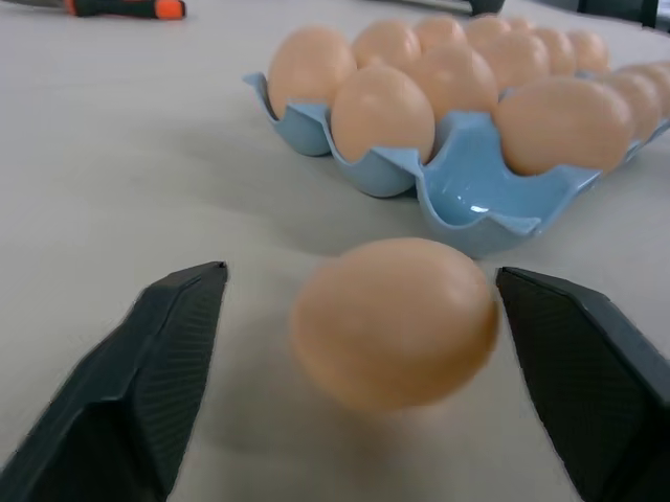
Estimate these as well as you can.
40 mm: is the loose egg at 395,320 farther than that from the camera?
yes

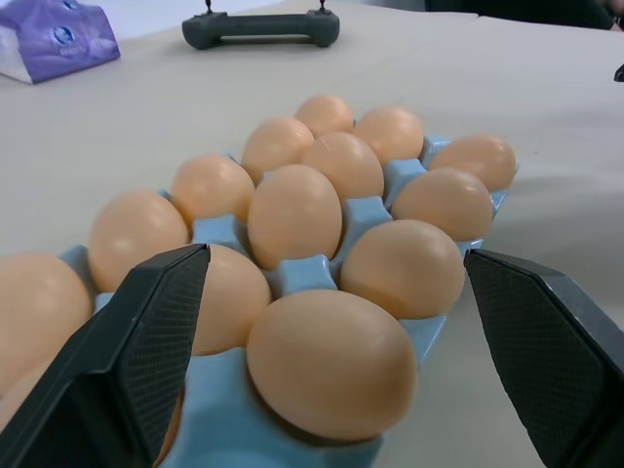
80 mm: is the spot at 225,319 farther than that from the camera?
yes

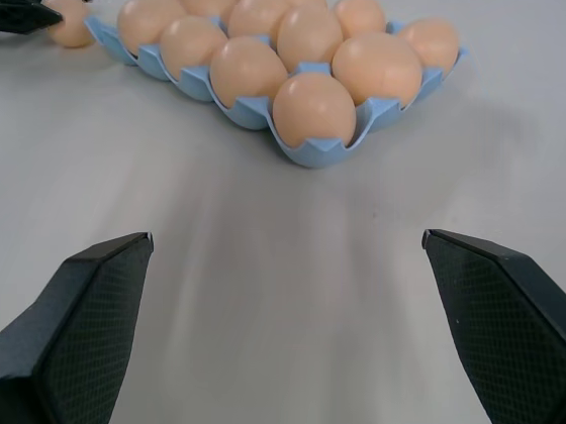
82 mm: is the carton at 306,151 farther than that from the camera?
yes

